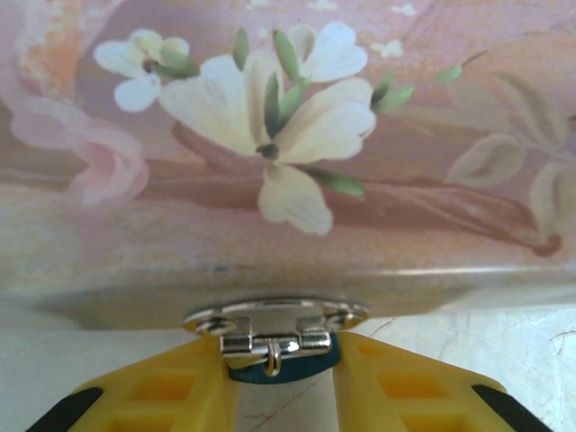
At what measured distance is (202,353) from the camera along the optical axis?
0.255 feet

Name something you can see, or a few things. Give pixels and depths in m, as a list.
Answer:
- small blue padlock (310, 369): 0.084 m

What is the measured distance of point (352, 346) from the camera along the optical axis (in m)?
0.08

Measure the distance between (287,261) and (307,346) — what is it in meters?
0.03

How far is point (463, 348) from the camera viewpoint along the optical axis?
0.395 feet

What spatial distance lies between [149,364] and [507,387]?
115 millimetres

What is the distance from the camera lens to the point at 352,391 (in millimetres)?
69

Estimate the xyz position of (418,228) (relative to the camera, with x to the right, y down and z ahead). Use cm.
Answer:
(2.2, 0.2, 5.8)

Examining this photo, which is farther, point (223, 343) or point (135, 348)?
point (135, 348)

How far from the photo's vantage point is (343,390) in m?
0.08

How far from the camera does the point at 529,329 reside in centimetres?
12.5

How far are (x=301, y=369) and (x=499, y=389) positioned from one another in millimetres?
41

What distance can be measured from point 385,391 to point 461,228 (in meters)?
0.03

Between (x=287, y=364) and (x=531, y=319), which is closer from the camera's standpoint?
(x=287, y=364)

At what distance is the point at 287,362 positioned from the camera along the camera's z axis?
0.268 ft

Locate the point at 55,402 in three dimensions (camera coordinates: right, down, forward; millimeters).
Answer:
(-67, 54, 103)

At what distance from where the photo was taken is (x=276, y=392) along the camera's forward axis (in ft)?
0.36

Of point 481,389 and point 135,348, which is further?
point 135,348
